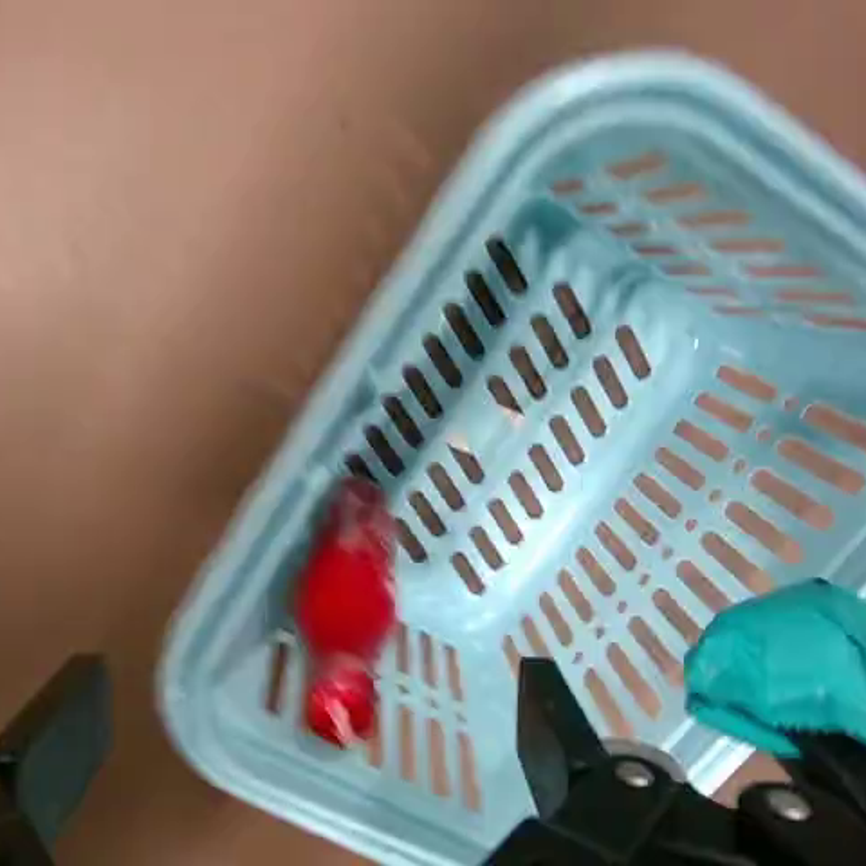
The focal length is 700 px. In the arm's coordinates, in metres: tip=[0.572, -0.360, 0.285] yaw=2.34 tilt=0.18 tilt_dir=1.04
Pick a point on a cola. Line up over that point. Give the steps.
Cola: pixel (347, 596)
Going straight down, the gripper lands at: (322, 495)
Offset right in the picture ≈ 0.010 m
Offset up in the picture ≈ -0.071 m
Picture right, in the arm's axes = (cos(yaw), sin(yaw)) = (cos(2.34), sin(2.34)) = (-0.696, 0.718)
Picture up, in the arm's axes = (-sin(yaw), cos(yaw)) = (-0.718, -0.696)
Move = offset right × picture right + offset up × picture up = 0.010 × (-0.696, 0.718) + (-0.071) × (-0.718, -0.696) = (0.044, 0.057) m
New position = tip + move = (0.572, -0.360) + (0.044, 0.057) = (0.616, -0.303) m
Length of the move = √(0.044² + 0.057²) = 0.072 m
Lined up before the move (within 0.02 m)? 0.072 ≥ 0.02, so no
